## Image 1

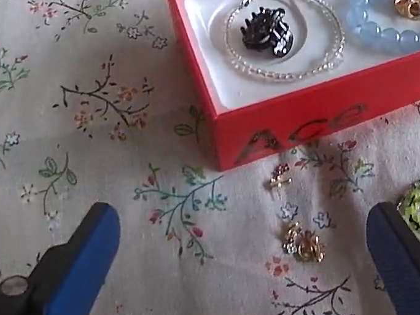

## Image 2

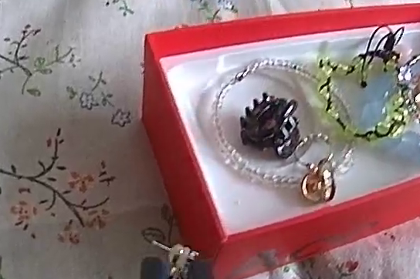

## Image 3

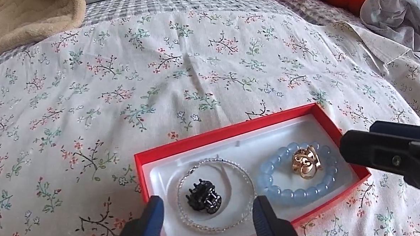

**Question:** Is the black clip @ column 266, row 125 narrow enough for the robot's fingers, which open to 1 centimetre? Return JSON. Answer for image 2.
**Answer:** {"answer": false}

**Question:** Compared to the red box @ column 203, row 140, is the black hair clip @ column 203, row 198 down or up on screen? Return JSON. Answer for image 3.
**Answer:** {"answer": "down"}

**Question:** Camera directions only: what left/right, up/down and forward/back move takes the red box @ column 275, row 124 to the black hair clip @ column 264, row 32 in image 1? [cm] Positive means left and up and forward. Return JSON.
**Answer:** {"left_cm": 0.3, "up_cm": 4.4, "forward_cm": 1.8}

